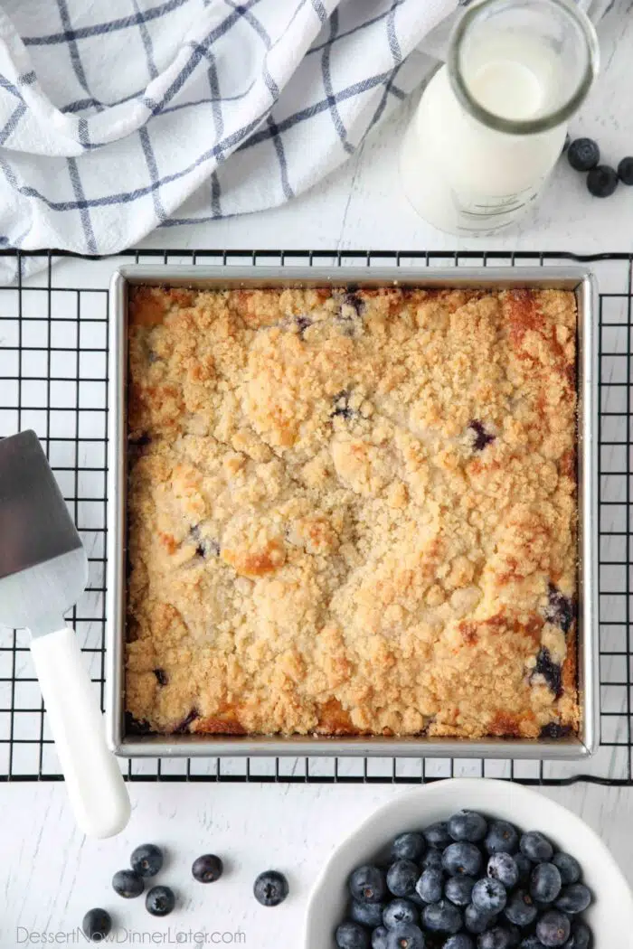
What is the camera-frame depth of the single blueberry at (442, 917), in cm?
94.9
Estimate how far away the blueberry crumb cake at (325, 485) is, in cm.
94.8
